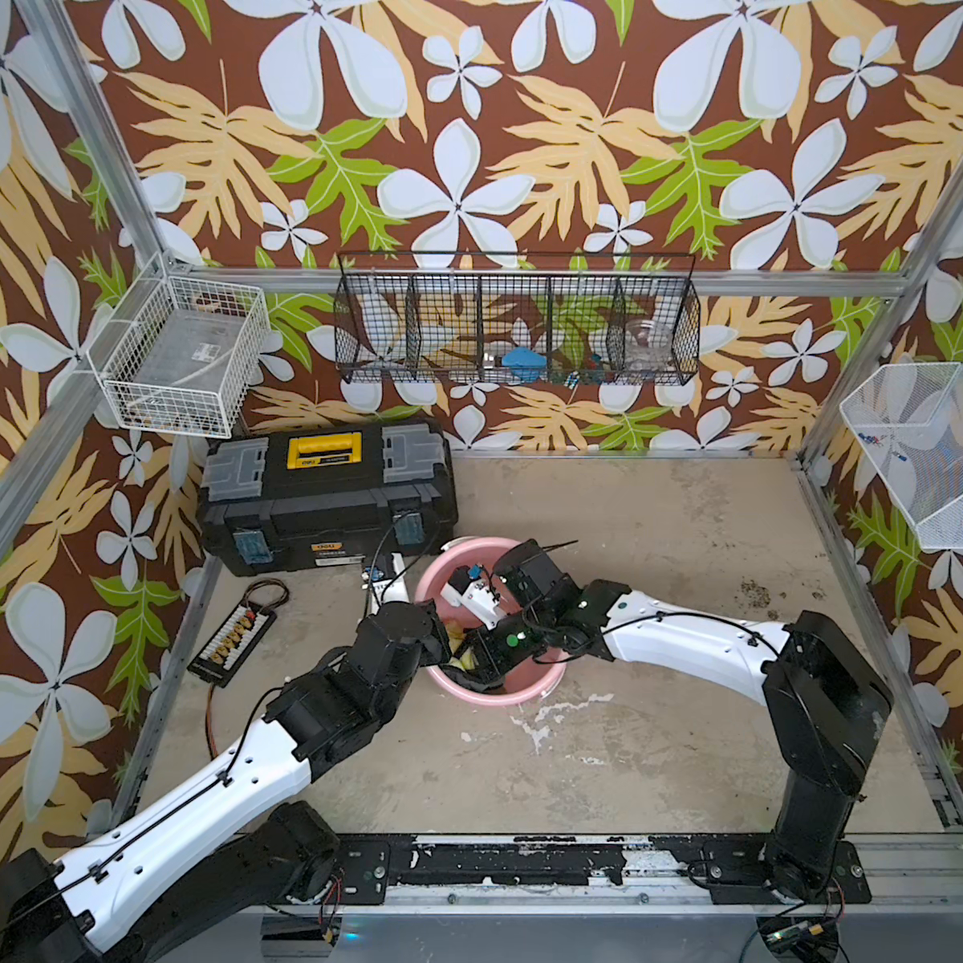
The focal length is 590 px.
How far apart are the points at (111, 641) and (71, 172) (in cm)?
62.7
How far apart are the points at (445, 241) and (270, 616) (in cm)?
67.1
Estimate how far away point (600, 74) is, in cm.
74.5
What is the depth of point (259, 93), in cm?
76.4
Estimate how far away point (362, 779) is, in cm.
83.3
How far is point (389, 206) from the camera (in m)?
0.876
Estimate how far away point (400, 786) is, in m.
0.831
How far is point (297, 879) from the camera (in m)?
0.638
